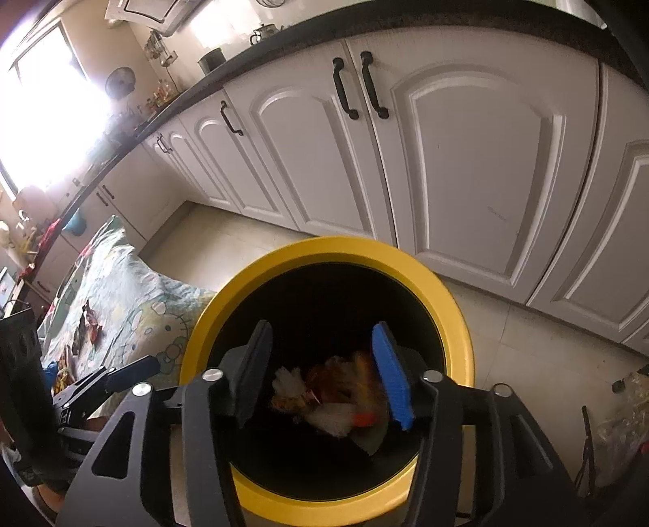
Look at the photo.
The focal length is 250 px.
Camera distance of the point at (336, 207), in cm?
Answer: 68.9 centimetres
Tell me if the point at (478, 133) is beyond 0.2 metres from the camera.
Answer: Yep
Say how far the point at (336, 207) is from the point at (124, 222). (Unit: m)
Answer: 1.522 metres
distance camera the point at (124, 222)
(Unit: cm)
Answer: 128.7 centimetres
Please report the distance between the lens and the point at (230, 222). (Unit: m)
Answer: 1.344 metres
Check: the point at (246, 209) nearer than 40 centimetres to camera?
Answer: Nope
